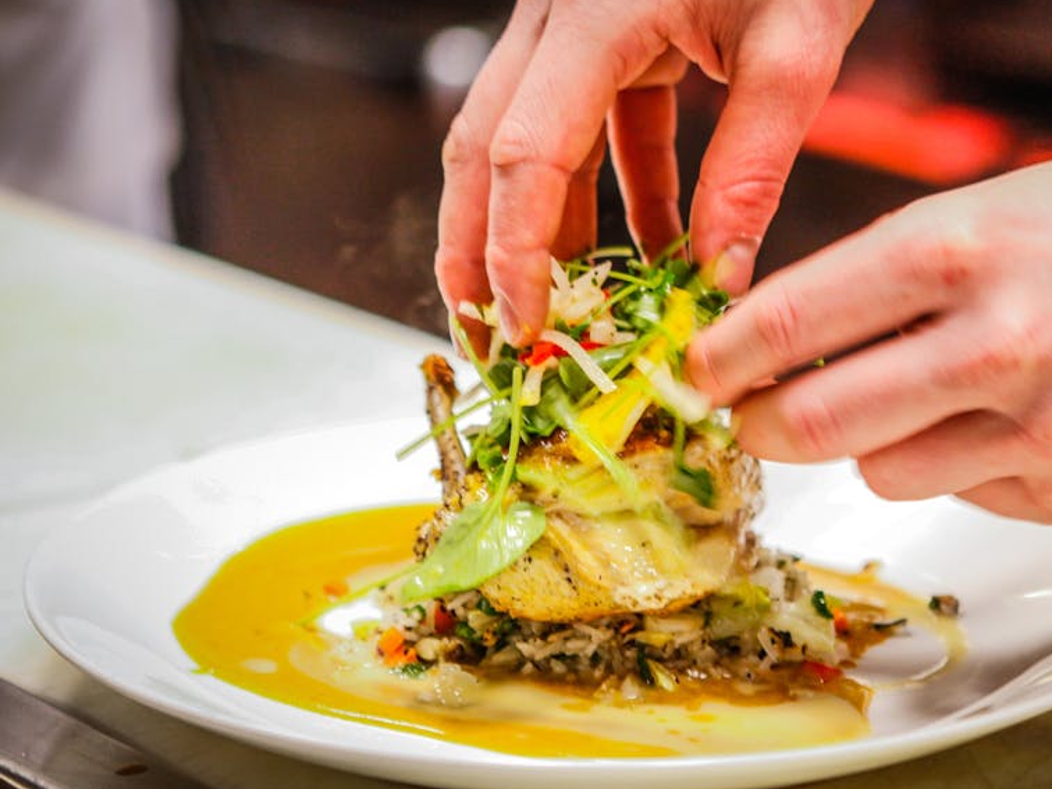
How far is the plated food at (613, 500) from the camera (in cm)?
66.1
